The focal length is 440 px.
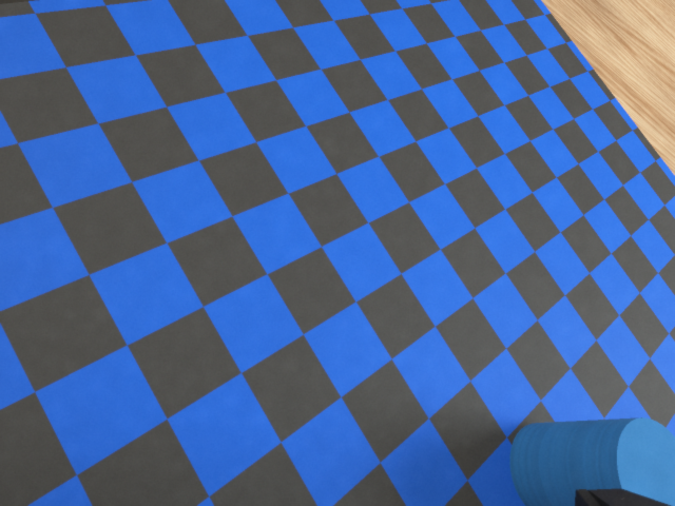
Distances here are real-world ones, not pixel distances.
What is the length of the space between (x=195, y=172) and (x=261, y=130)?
0.03m

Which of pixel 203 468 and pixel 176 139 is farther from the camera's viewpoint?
pixel 176 139

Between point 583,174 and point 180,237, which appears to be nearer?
point 180,237

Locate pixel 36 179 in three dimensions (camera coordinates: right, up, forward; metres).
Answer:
(-0.075, 0.018, 0.110)

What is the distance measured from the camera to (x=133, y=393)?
10.1 cm

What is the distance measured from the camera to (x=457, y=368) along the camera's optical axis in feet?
0.45

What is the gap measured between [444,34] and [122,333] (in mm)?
180

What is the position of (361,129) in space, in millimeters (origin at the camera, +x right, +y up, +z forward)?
(8, 44, 158)

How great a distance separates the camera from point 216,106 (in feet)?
0.45

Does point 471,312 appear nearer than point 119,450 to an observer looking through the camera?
No

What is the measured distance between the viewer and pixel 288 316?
12.2 cm

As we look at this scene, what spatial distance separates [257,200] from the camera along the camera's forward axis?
5.18 inches

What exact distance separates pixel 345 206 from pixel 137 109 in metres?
0.07

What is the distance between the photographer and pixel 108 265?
0.11 meters

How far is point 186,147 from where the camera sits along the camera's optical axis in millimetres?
129

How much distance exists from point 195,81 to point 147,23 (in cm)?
2.4

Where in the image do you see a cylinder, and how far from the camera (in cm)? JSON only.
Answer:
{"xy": [593, 460], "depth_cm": 10.8}

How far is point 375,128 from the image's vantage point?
0.16 metres
